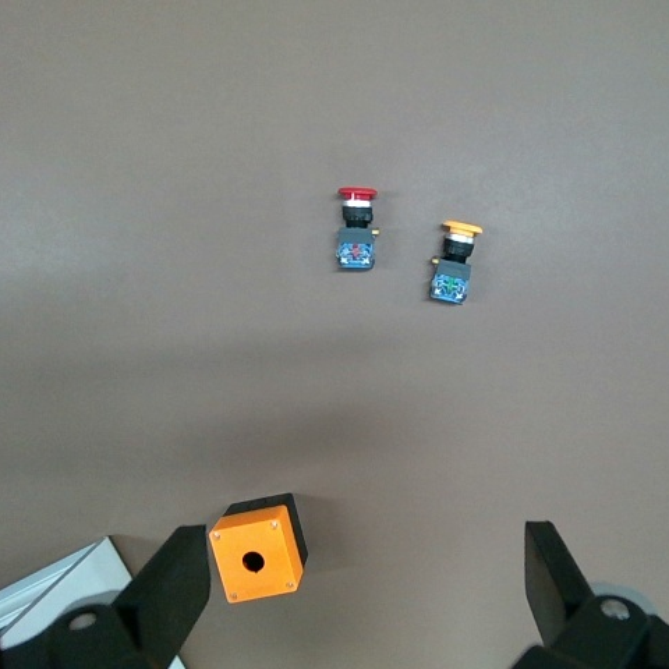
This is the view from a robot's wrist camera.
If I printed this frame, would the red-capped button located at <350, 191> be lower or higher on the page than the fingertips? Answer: Higher
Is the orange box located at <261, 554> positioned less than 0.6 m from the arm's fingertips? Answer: Yes
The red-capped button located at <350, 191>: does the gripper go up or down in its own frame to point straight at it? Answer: Up
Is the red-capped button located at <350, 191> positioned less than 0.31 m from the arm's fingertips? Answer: No
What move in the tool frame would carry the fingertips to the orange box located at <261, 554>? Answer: Left by 0.124 m, down by 0.194 m, forward by 0.343 m
